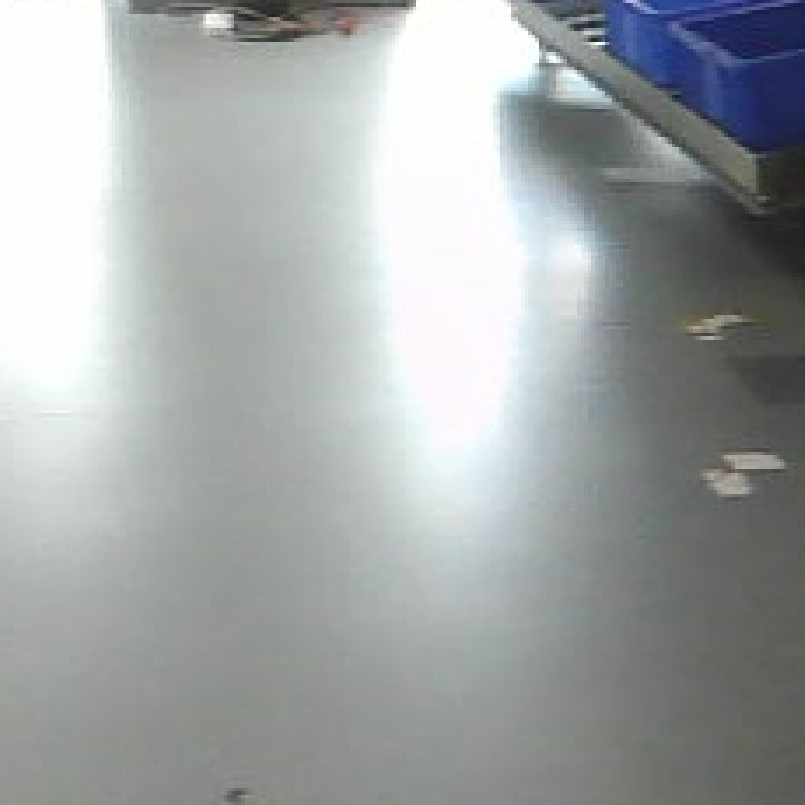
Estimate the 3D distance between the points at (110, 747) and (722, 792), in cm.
58.9
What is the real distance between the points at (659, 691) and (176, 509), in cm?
65.2
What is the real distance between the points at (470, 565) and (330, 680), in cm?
29.8
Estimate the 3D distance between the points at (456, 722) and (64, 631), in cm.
44.3
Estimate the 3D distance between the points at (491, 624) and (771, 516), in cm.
45.9
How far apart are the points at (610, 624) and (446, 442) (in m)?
0.573
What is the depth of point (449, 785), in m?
1.641
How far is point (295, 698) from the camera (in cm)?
178.4
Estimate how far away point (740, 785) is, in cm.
162.0
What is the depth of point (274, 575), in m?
2.030
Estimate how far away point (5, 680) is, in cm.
179.5
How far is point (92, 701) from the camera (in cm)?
179.9
